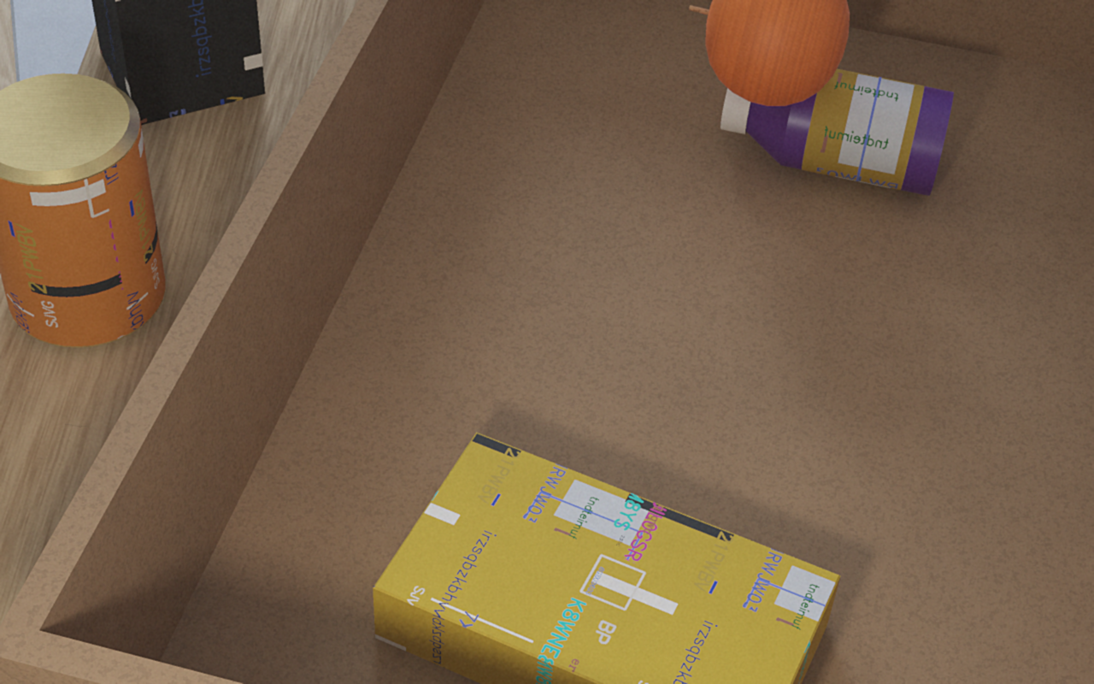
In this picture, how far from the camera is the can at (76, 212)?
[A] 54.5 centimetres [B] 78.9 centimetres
B
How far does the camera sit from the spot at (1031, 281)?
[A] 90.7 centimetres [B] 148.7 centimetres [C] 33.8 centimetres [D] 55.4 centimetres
A
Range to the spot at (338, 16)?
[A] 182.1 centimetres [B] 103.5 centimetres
B
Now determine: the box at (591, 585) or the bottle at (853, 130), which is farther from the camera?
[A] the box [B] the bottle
B
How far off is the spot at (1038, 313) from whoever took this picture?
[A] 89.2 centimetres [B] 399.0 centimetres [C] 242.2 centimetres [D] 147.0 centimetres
A
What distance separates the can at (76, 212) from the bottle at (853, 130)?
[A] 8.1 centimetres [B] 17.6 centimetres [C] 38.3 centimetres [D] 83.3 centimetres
C
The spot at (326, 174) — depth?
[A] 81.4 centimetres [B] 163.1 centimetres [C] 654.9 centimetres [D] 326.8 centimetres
A
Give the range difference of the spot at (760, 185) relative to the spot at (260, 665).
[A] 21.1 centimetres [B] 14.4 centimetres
A
